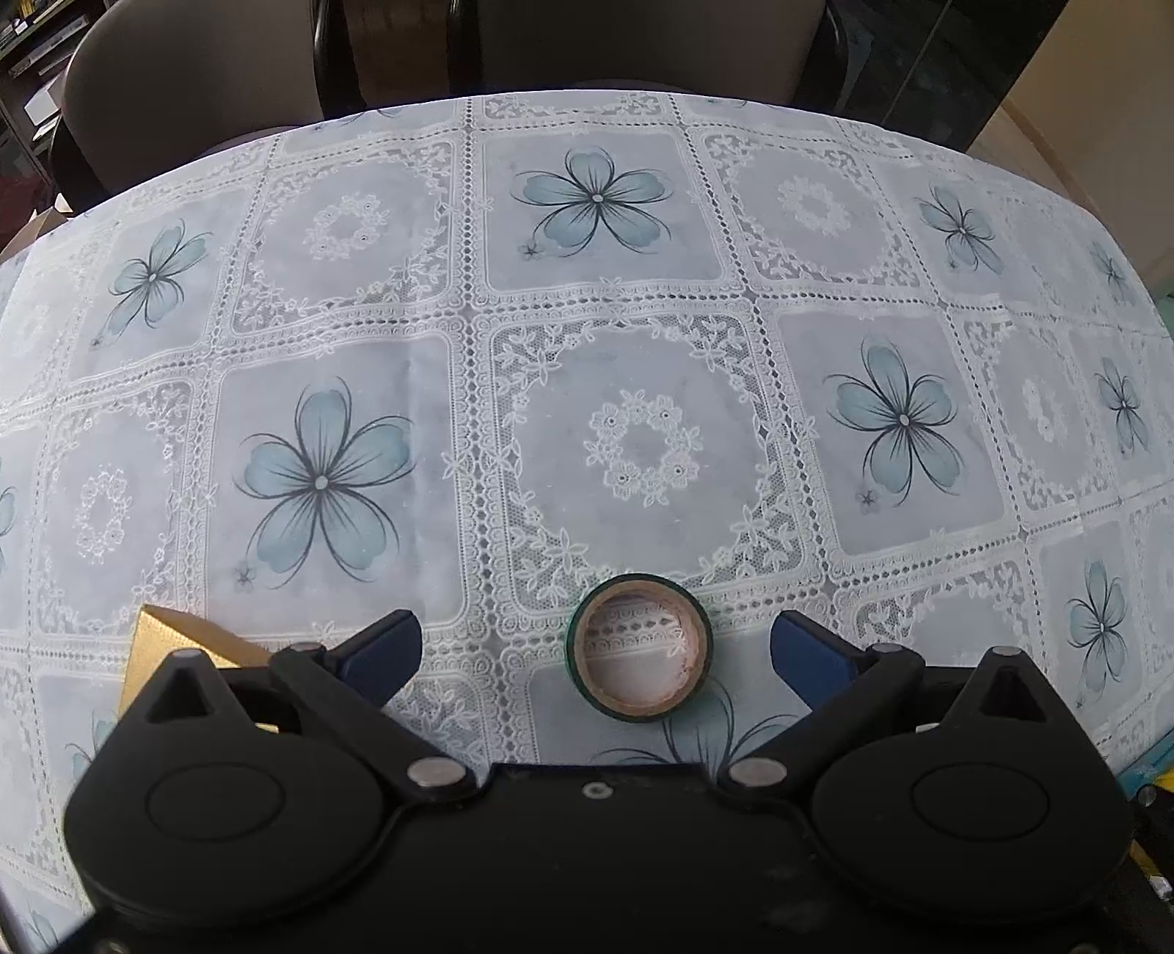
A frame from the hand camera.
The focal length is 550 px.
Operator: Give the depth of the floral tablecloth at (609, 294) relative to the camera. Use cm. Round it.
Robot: 22cm
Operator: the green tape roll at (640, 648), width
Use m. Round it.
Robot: 0.05m
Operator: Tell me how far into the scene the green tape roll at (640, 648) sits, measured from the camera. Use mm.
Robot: 182mm
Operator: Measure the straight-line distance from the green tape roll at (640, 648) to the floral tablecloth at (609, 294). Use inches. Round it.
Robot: 6in
